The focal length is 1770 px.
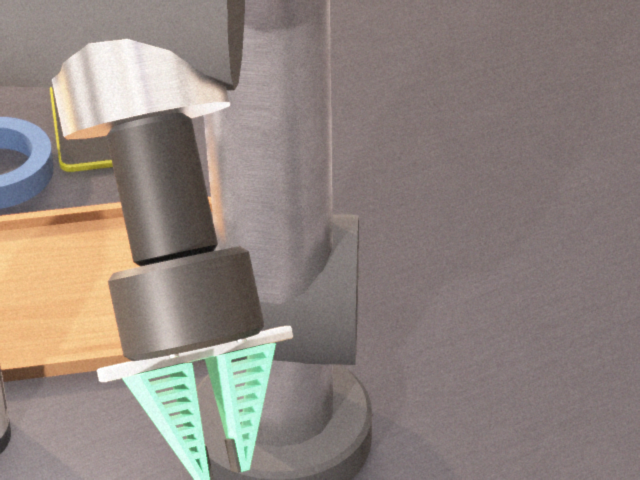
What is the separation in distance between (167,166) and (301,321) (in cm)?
39.3

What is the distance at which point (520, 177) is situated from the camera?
1601mm

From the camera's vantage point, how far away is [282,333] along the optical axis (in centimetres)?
85.4

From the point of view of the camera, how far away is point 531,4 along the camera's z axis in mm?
1831

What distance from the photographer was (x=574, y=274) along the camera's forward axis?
4.905ft

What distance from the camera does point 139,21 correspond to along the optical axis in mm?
798

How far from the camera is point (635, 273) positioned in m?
1.50

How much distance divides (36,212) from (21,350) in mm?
166

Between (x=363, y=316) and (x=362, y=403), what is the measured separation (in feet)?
0.47

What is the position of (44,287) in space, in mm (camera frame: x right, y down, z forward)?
(-231, 40, 1482)

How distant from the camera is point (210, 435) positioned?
130.2 centimetres

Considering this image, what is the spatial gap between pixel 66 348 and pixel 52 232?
152 mm

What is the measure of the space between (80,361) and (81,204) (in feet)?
0.72

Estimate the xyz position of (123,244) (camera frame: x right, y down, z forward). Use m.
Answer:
(-0.169, 0.004, 1.525)

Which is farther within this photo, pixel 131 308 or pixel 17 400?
pixel 17 400

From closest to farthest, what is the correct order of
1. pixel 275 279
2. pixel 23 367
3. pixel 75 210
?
pixel 275 279, pixel 23 367, pixel 75 210

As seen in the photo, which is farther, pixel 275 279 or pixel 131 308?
pixel 275 279

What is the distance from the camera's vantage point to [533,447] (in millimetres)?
1339

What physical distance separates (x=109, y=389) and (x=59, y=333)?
7.8 centimetres

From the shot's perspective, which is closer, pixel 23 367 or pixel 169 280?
pixel 169 280

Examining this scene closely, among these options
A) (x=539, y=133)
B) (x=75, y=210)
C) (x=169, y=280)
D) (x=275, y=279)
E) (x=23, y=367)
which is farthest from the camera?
(x=539, y=133)

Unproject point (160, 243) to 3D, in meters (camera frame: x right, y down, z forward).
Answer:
(-0.074, 0.002, 0.823)

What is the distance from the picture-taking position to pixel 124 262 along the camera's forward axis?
4.942 feet
